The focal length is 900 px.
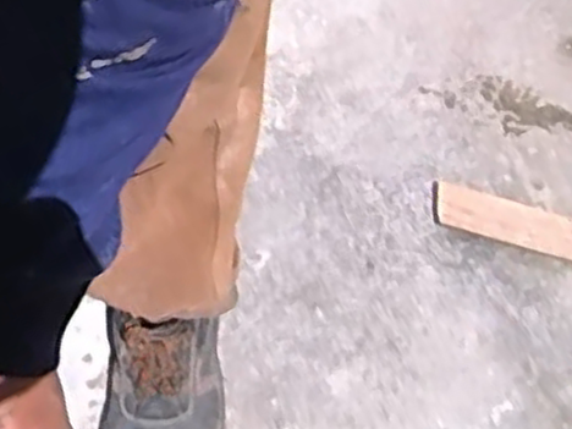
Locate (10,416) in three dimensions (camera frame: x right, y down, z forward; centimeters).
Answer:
(-9.8, 7.2, 33.3)

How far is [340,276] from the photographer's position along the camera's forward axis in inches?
39.24

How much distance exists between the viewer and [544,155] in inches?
42.88

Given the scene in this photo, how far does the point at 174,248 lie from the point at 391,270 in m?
0.344

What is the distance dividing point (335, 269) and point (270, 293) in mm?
77

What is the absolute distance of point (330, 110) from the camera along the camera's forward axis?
3.659 ft

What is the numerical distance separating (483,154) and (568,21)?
0.266 m

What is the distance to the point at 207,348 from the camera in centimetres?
89.4

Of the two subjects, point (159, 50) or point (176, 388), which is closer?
point (159, 50)

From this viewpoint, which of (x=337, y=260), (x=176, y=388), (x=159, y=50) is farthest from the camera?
(x=337, y=260)

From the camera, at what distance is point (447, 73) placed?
114.7 centimetres

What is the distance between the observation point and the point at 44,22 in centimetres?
30.6

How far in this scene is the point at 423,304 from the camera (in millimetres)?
988

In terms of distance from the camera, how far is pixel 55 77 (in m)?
0.311

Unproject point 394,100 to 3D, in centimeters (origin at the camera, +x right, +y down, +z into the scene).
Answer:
(13.7, -14.3, 112.4)

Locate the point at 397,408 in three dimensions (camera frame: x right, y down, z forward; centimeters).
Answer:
(11.5, 19.7, 92.9)

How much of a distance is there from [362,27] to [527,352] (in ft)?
1.569

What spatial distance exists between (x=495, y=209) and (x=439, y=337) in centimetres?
17.2

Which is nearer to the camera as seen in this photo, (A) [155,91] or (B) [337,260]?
(A) [155,91]

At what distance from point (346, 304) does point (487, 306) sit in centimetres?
15.5

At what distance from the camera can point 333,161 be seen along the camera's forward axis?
1078mm

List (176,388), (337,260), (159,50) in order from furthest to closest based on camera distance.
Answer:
(337,260) → (176,388) → (159,50)
